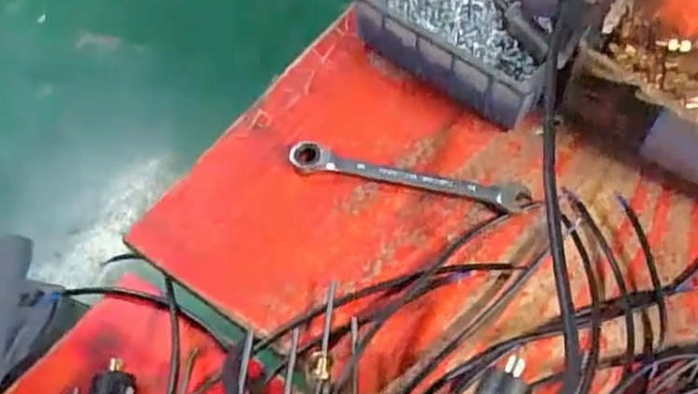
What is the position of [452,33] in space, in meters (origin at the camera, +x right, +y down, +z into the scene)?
(0.073, -0.114, 0.466)

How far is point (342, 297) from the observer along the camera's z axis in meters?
0.395

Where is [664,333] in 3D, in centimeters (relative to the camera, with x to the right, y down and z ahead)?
(18.1, 7.8, 37.5)

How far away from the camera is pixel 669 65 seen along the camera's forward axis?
1.471 feet

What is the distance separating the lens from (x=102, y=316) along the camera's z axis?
0.409m

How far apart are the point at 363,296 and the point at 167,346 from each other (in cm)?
11.5

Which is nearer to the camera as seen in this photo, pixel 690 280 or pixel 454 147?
pixel 690 280

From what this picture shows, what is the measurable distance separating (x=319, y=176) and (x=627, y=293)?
0.203m

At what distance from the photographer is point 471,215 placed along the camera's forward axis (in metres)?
0.417

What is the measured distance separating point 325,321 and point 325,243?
5.1 cm

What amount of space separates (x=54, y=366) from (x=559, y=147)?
32.7cm

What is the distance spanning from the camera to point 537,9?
1.493 ft

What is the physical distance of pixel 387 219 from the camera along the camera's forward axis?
0.421m

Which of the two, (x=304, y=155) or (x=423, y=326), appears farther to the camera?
(x=304, y=155)

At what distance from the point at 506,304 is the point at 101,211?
1069mm

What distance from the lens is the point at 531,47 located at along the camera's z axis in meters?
0.447

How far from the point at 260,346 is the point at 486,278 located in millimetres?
135

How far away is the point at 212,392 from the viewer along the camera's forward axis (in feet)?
1.227

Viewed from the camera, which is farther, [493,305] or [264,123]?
[264,123]

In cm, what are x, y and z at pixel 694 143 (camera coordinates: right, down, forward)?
(20.5, -3.1, 38.3)

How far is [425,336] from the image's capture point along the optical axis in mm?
385
